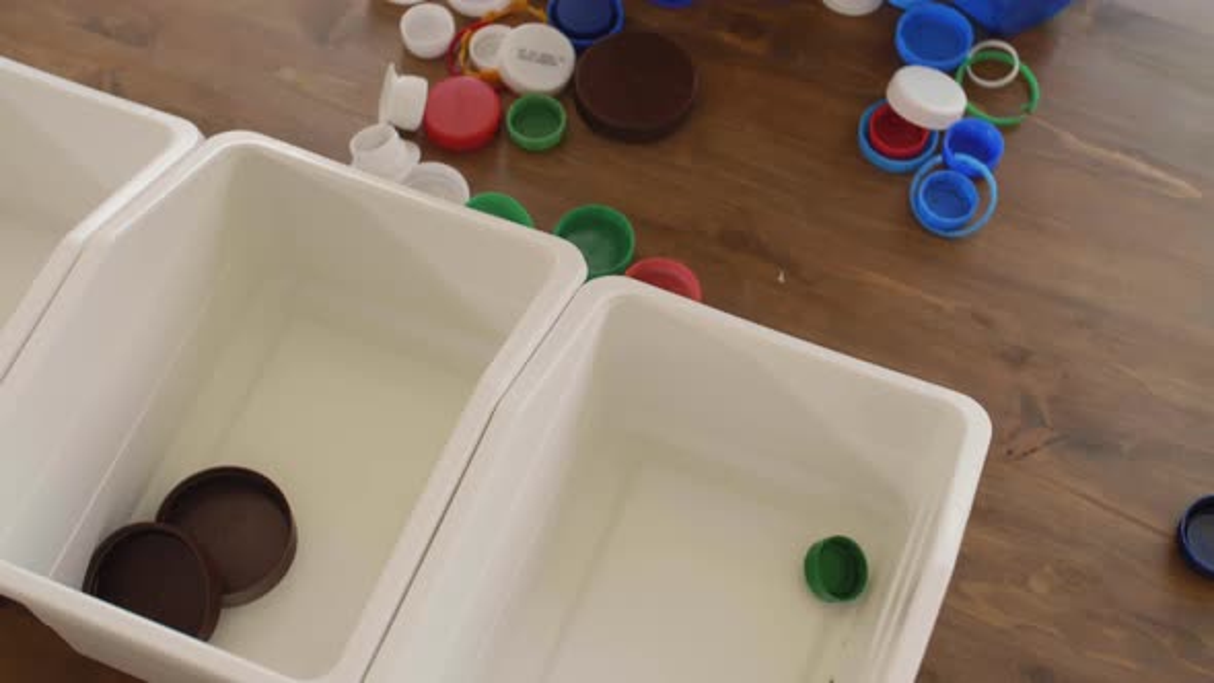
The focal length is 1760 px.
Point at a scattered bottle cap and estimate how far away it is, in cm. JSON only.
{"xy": [157, 579], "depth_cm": 76.3}
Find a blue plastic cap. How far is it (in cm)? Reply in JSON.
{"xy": [885, 159], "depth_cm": 90.4}
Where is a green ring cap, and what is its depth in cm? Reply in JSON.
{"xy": [1023, 75], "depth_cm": 94.2}
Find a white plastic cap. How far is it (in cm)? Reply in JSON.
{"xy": [926, 97], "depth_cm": 88.7}
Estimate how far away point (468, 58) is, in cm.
92.4
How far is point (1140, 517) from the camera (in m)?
0.830
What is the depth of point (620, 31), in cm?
92.8
